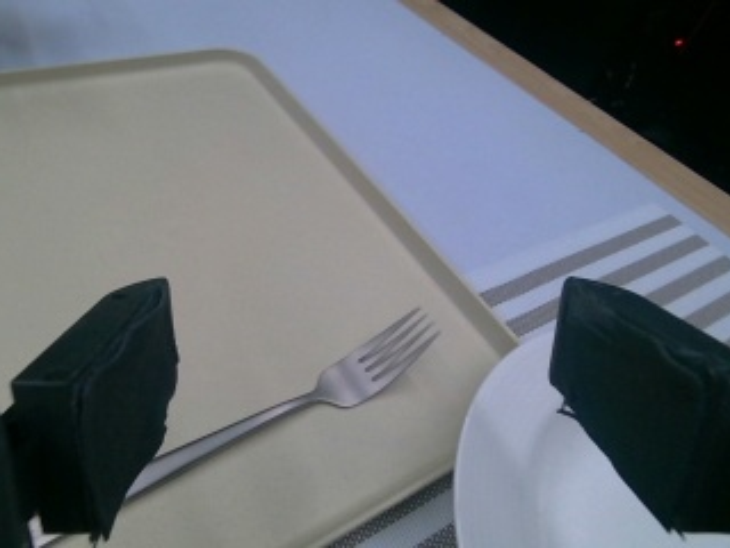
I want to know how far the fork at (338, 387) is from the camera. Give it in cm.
23.7 cm
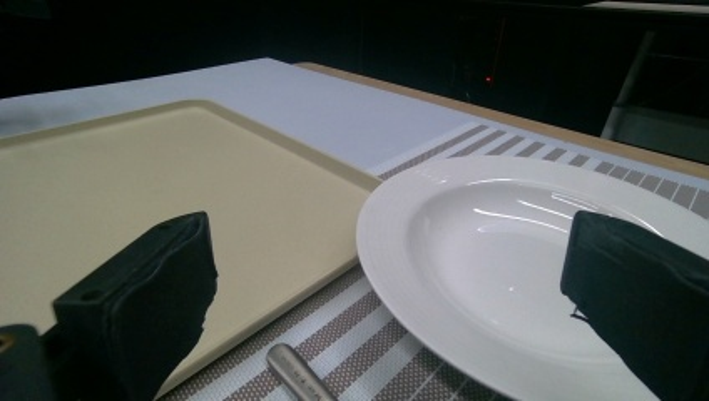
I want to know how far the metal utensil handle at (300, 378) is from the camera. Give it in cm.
16.3 cm
